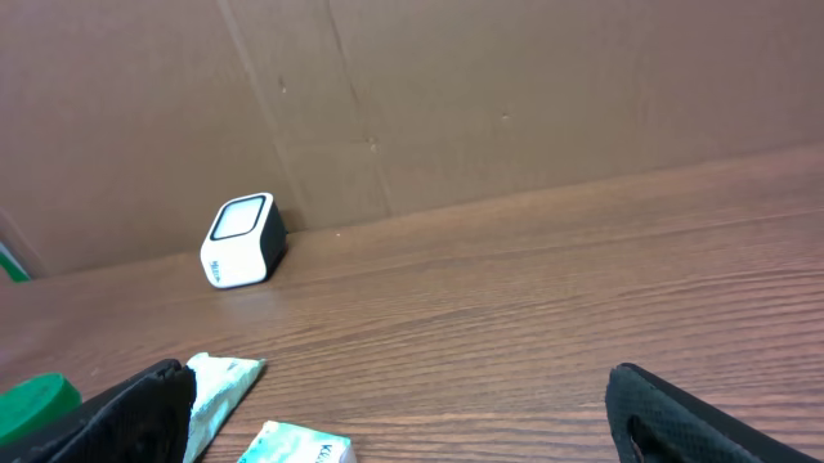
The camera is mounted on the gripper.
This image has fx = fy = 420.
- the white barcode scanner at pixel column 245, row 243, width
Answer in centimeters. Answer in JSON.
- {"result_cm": 12.0}
